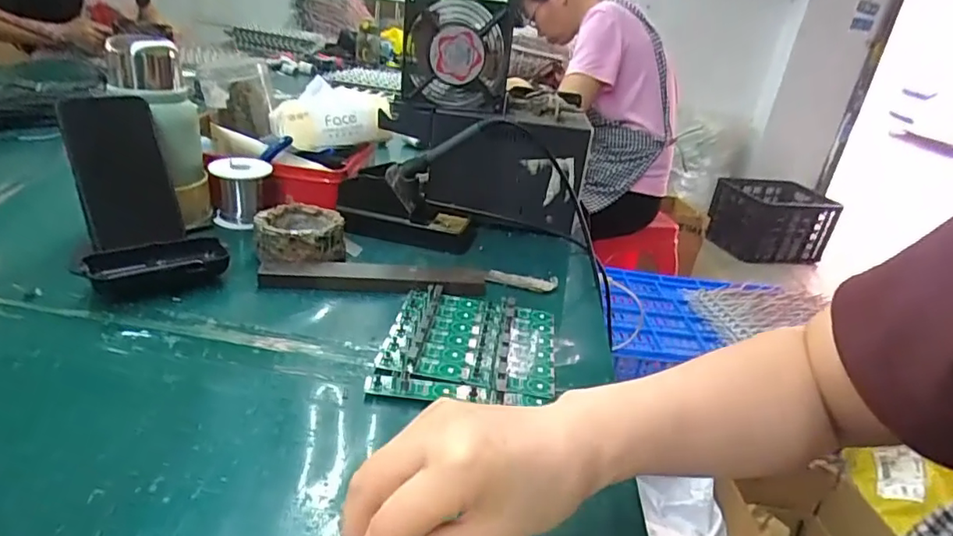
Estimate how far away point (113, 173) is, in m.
0.508
